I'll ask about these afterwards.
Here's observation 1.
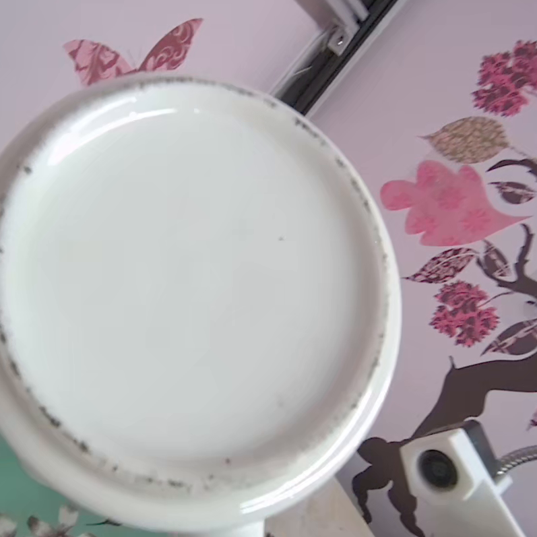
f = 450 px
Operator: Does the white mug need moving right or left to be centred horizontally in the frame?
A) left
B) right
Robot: B) right
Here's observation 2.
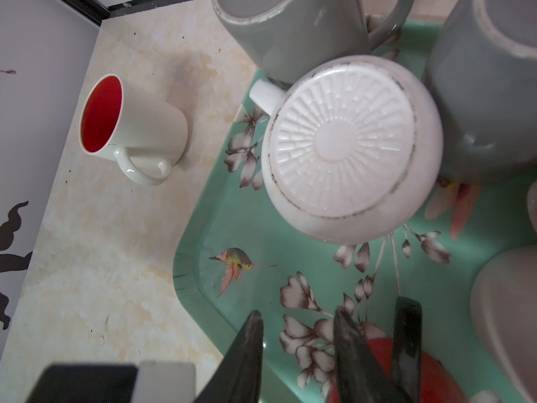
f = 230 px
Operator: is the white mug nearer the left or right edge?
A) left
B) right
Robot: B) right
